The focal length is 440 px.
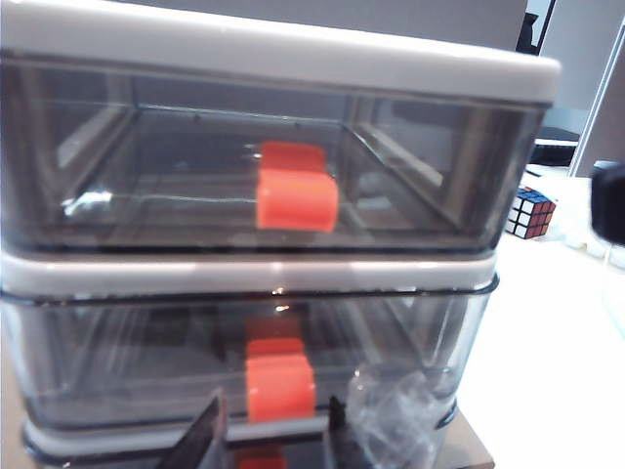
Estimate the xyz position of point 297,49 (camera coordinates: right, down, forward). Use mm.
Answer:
(-5, -38, 91)

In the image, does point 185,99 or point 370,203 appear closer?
point 185,99

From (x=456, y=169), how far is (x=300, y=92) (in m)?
0.05

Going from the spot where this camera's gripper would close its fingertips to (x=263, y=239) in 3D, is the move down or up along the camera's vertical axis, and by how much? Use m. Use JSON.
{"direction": "up", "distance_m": 0.037}

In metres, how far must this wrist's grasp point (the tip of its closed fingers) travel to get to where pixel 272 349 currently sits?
0.03

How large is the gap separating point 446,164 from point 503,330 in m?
0.39

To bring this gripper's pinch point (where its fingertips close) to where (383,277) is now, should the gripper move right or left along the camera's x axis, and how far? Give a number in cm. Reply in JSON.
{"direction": "right", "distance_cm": 2.7}

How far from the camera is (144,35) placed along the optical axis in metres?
0.09

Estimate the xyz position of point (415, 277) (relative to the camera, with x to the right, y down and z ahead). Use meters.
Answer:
(0.028, 0.012, 0.131)

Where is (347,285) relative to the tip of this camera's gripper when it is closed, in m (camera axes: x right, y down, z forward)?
(0.017, -0.024, 0.032)

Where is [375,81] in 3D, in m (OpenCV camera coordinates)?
(0.012, -0.035, 0.100)

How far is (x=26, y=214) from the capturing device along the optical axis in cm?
10.4

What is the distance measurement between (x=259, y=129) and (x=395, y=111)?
0.110 feet

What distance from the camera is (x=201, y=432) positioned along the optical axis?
83 mm

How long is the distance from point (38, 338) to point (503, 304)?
0.49m

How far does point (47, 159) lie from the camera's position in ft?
0.33

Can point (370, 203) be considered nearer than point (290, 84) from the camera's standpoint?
No

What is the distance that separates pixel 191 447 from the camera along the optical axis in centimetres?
7.9

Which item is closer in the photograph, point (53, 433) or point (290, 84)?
point (290, 84)

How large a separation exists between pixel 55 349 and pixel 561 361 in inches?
17.03

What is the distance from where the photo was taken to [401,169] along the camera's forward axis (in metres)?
0.12

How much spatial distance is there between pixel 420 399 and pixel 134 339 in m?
0.09

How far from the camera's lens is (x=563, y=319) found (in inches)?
19.25

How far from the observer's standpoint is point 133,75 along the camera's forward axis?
91 millimetres

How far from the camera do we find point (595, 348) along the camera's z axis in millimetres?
445
